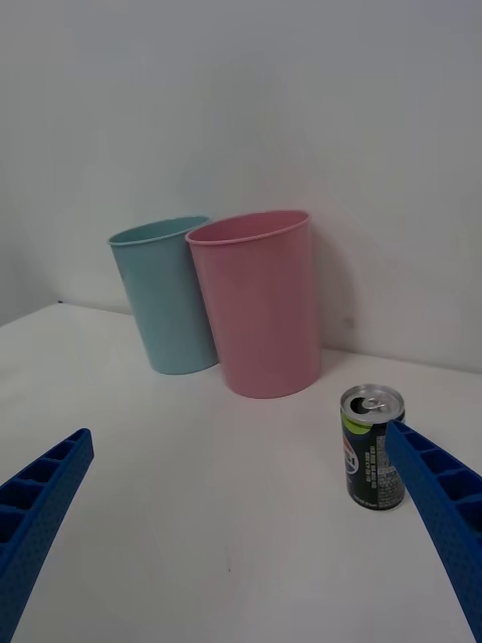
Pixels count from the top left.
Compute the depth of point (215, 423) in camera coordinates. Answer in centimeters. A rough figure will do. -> 51 cm.
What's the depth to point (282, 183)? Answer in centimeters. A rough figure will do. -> 55 cm.
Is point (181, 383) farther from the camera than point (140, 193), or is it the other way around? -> Point (140, 193).
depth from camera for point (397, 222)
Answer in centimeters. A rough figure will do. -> 49 cm.
